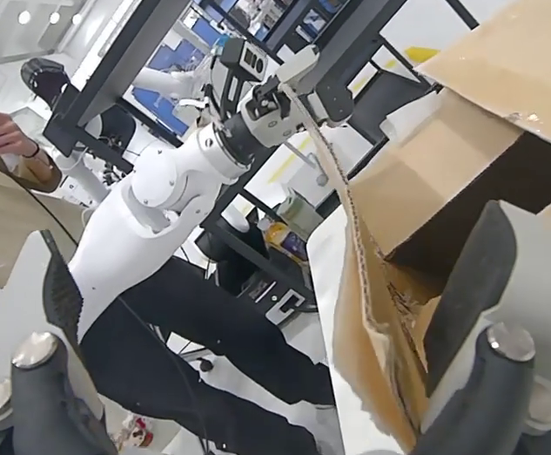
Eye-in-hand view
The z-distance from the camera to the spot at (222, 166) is 50 cm.
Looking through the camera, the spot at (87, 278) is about 53 cm away.
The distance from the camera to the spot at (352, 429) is 44 cm.
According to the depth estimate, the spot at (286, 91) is 44 cm from the camera.
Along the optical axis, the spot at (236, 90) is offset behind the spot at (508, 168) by 25 cm.
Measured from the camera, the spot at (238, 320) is 102 cm away.
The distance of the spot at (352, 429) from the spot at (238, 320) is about 60 cm.
